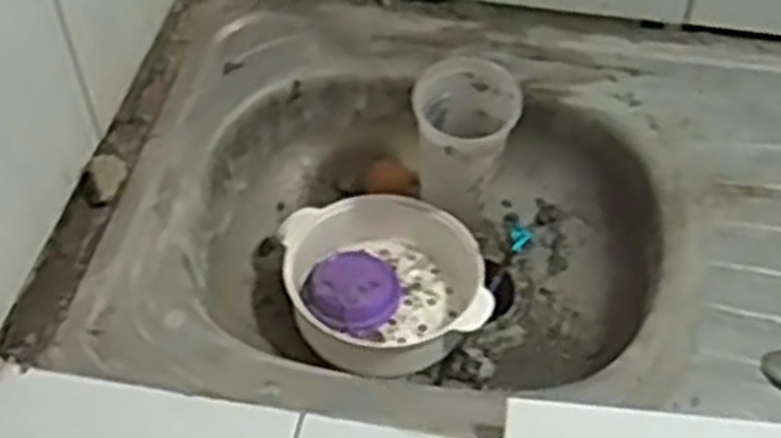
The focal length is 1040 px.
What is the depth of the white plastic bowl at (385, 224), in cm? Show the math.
Opposite edges: (281, 266), (483, 266)
Physical size ≈ 18.1 cm
Size in the image = 483 - 281 = 202 px
Depth = focal length × physical size / size in the image = 1040 × 18.1 / 202 = 93.2 cm
